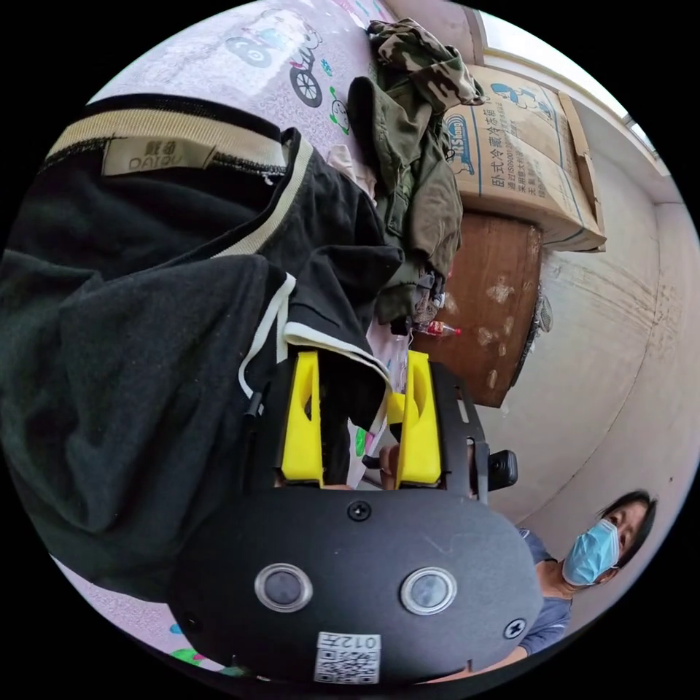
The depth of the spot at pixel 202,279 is 2.9 inches.
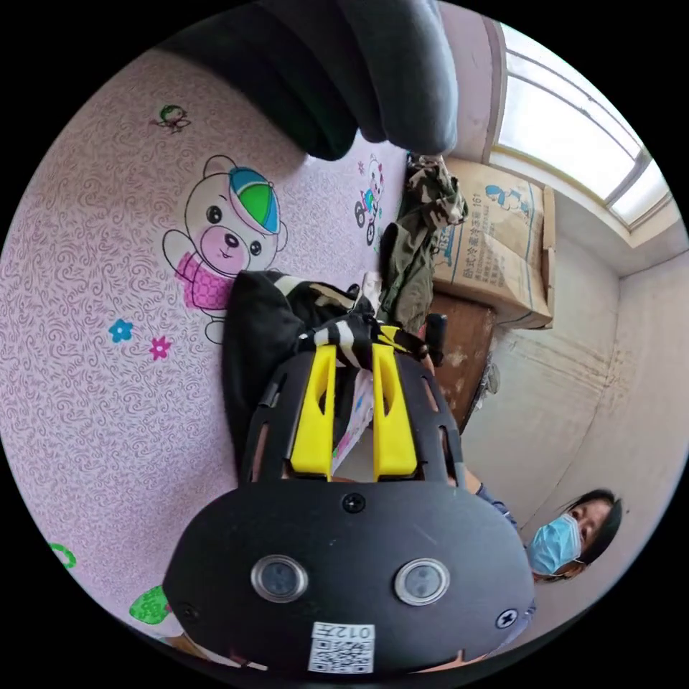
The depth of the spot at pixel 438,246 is 43.2 inches.
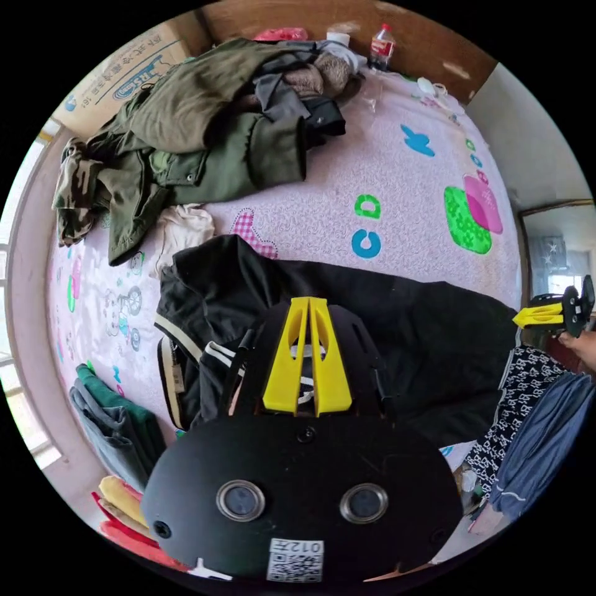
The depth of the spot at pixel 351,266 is 9.2 inches.
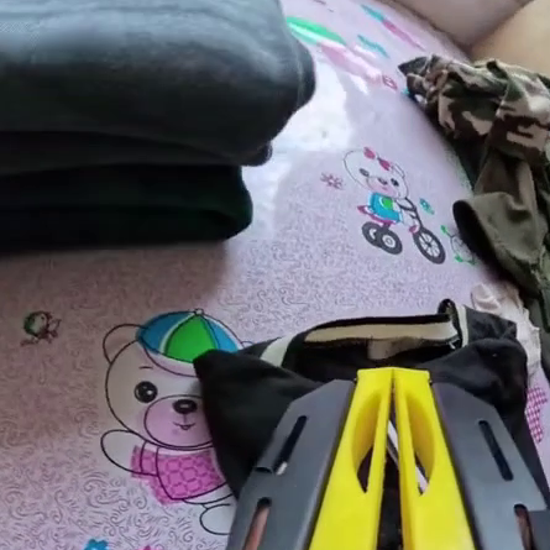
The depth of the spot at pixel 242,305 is 11.1 inches.
